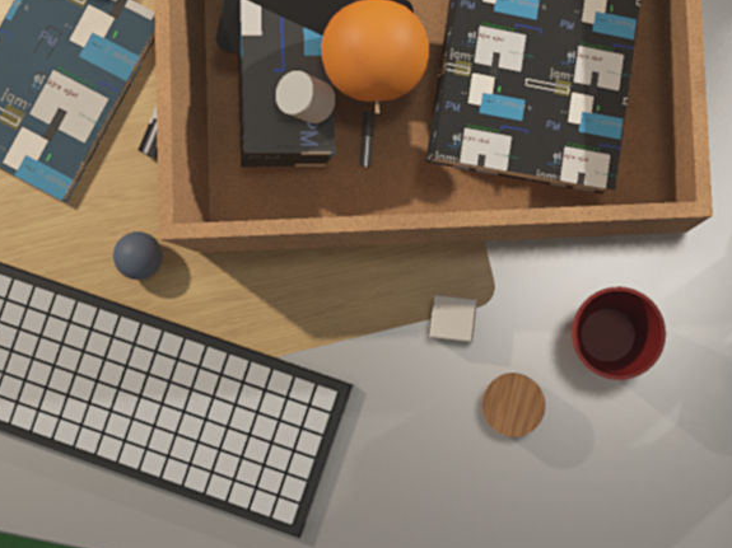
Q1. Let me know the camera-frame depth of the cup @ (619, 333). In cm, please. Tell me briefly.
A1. Around 98.7 cm.

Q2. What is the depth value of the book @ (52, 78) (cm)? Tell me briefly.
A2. 104.0 cm.

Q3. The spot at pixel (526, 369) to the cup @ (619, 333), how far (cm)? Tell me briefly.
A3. approx 8.0 cm

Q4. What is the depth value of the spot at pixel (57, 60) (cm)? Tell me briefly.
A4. Approximately 104.1 cm.

